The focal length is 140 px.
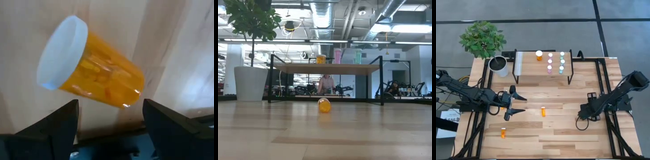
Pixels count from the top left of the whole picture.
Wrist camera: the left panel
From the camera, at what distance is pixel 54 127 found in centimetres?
6.2

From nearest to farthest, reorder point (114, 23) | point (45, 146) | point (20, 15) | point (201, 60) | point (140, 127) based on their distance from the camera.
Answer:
point (45, 146) < point (20, 15) < point (114, 23) < point (201, 60) < point (140, 127)

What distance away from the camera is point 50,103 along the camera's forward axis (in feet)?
0.434

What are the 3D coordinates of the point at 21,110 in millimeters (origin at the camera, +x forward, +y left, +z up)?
(125, 77, -27)

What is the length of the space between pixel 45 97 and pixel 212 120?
0.920 ft

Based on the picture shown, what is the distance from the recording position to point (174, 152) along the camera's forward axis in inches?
2.80

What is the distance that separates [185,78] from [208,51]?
3.9 centimetres

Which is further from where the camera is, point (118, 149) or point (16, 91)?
point (118, 149)

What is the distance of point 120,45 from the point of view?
0.123m

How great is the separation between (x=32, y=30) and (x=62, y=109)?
0.182 feet

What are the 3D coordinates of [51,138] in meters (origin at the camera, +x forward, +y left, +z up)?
(0.057, 0.022, -0.024)

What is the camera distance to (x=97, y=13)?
0.101 meters

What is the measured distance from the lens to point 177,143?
0.225 feet

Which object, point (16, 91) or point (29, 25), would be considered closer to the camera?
point (29, 25)

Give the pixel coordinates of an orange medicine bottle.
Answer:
(92, 69)

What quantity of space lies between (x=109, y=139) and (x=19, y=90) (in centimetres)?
11.3

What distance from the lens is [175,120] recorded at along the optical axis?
73mm

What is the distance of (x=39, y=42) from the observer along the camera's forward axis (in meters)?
0.098
